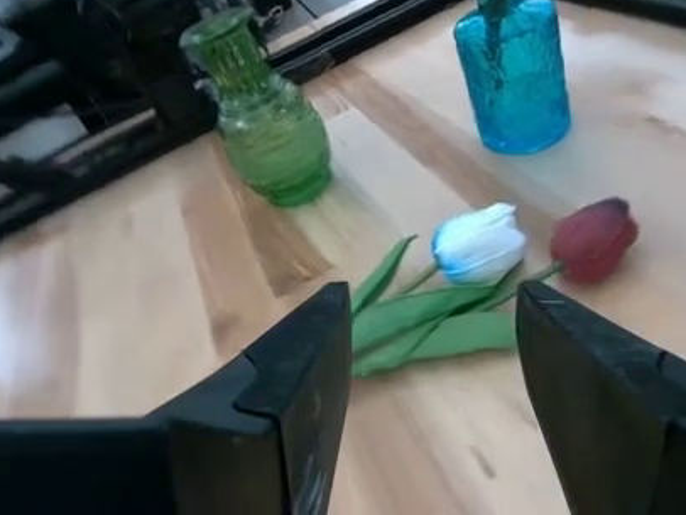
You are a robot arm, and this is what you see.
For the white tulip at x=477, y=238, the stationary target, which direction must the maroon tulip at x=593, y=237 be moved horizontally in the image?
left
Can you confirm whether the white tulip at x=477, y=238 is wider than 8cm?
Nope.
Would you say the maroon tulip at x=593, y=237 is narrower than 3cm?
Nope.
